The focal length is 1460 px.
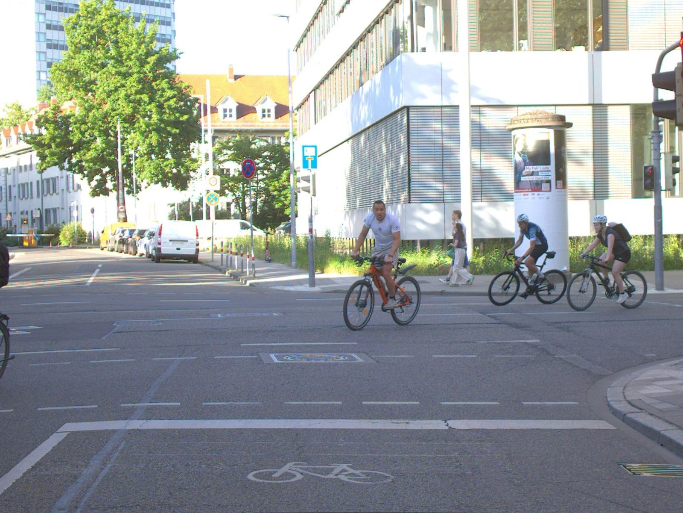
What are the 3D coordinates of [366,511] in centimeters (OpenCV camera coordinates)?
(14, 139, 806)

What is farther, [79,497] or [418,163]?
[418,163]

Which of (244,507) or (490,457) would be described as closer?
(244,507)

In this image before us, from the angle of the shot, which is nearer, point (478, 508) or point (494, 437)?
point (478, 508)

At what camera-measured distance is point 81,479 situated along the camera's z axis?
357 inches

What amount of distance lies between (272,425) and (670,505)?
3.92 meters

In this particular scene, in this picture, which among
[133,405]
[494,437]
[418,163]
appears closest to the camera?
[494,437]

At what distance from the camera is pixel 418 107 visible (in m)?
47.3

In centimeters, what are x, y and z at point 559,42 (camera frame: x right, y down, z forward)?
(710, -689, 4746)

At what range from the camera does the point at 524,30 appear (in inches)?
2047

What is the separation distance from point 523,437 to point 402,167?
4074 cm

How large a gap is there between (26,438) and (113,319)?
44.7 ft

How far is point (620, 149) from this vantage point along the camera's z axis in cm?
4763

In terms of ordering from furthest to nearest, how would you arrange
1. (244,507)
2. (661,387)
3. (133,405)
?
(661,387), (133,405), (244,507)

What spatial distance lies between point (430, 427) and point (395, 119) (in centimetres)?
4203

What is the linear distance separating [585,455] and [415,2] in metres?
39.0

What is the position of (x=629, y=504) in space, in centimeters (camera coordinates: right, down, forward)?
(165, 141, 839)

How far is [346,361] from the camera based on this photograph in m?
16.3

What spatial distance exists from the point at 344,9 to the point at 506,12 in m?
20.4

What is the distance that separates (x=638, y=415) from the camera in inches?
469

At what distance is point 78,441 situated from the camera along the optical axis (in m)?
10.7

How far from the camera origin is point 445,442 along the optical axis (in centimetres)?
1072

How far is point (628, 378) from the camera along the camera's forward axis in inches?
591
